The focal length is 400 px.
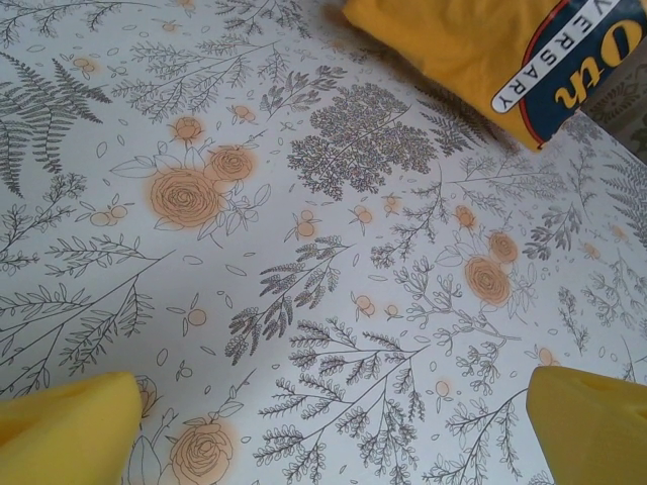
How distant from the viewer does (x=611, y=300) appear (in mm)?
329

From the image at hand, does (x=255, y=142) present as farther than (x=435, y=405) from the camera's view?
Yes

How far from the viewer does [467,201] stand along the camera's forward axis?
0.329 metres

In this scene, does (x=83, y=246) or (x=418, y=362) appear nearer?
(x=83, y=246)

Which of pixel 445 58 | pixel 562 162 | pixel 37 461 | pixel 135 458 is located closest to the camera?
pixel 37 461

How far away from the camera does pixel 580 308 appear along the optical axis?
1.022 feet

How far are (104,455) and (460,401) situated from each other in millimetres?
205

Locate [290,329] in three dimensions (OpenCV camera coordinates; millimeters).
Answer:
(-20, 49, 221)

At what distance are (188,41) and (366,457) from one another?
0.319 m

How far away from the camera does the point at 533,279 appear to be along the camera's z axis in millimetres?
310

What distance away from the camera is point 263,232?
246mm

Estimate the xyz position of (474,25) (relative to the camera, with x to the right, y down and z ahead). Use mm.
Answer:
(121, -178, 319)

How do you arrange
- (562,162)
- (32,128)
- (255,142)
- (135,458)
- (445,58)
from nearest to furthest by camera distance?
(135,458) → (32,128) → (255,142) → (445,58) → (562,162)

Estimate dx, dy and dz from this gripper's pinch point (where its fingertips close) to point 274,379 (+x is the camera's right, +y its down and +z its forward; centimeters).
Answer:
(-2.9, 3.7, 11.1)

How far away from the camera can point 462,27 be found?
322 millimetres

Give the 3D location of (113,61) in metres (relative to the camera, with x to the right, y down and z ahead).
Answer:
(-0.150, -0.128, 0.274)

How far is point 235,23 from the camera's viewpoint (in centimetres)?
34.1

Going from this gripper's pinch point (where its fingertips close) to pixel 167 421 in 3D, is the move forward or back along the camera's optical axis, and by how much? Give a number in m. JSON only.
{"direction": "forward", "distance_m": 0.085}

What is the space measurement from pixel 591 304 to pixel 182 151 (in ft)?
1.101

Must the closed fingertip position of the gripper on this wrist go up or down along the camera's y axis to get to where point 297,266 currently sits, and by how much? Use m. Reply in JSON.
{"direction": "up", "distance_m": 0.020}

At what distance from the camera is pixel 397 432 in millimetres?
213

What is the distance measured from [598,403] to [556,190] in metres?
0.368

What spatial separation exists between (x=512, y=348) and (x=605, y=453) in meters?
0.215

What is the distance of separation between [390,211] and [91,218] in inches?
7.61

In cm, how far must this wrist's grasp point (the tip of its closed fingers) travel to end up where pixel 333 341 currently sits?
13.5

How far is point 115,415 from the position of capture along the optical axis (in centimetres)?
8.5

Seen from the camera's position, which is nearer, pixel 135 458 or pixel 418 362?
pixel 135 458
